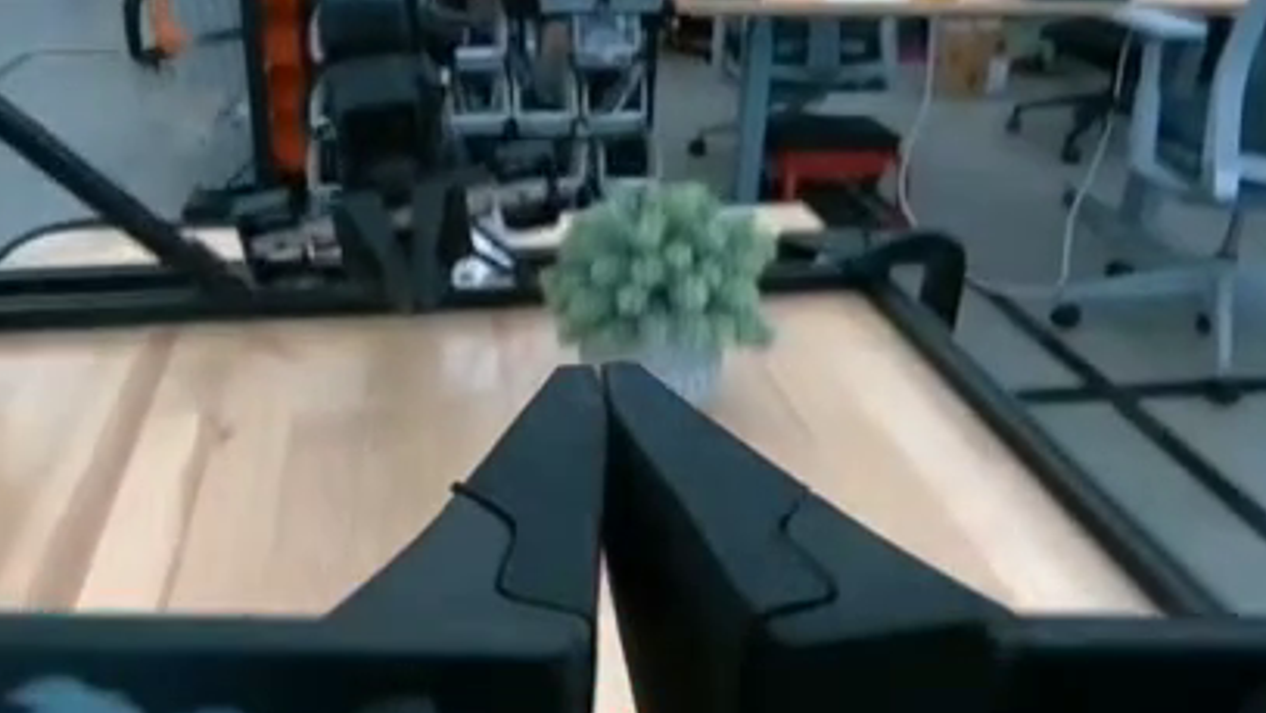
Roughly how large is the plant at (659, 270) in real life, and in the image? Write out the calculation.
True size ≈ 12.9 cm
Opposite edges: (545, 270), (760, 270)
Size in pixels = 760 − 545 = 215 px
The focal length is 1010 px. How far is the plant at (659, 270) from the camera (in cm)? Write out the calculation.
Depth = focal length × true size ÷ size in pixels = 1010 × 12.9 ÷ 215 = 60.6 cm
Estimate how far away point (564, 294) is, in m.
0.608
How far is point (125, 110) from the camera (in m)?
3.590
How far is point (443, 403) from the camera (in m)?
0.656
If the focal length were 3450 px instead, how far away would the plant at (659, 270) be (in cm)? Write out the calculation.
Depth = focal length × true size ÷ size in pixels = 3450 × 12.9 ÷ 215 = 207.0 cm
